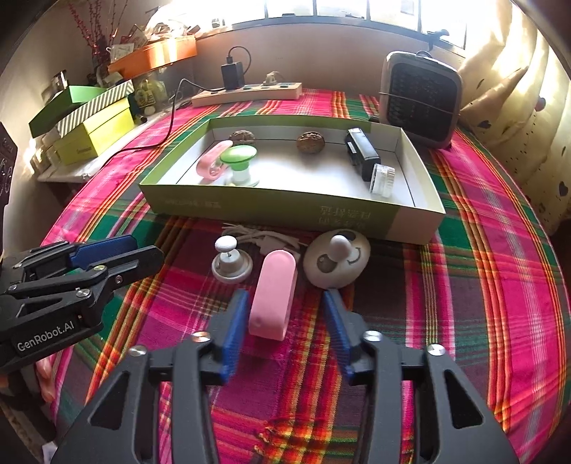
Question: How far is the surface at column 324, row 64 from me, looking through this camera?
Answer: 44.2 cm.

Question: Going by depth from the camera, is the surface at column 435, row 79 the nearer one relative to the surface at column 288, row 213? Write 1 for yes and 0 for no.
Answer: 0

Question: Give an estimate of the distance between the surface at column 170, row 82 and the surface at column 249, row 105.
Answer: 32.8 cm.

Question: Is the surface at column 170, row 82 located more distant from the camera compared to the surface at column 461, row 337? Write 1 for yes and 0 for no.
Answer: 1

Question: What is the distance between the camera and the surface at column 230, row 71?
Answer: 37.0 cm.

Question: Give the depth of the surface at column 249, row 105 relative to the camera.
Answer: 37.8 cm.

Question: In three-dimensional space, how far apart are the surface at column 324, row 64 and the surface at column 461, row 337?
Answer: 63.3 cm.

